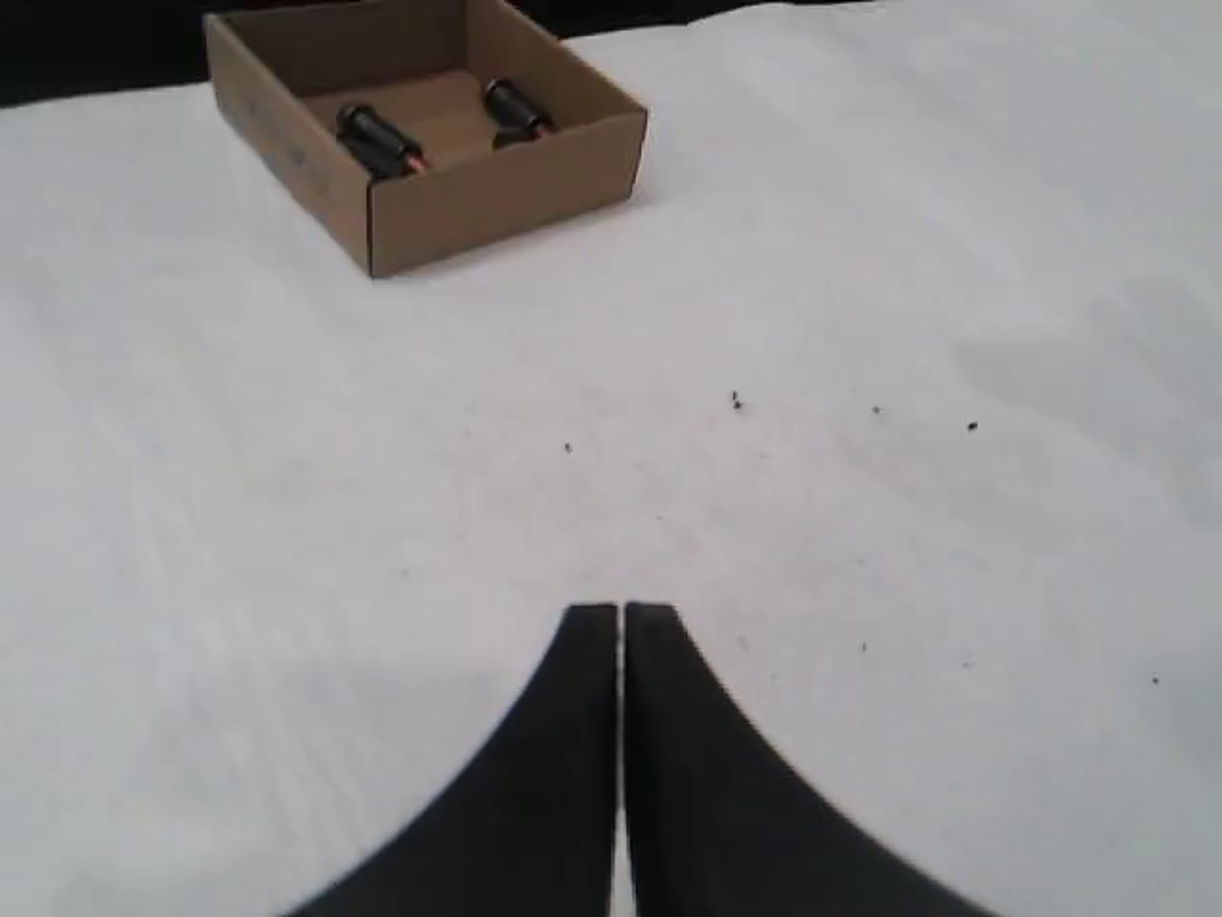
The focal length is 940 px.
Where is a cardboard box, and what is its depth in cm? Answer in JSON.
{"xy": [417, 58], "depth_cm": 52.1}
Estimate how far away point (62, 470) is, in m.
0.310
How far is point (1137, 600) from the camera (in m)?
0.349
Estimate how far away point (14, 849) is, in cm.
23.2
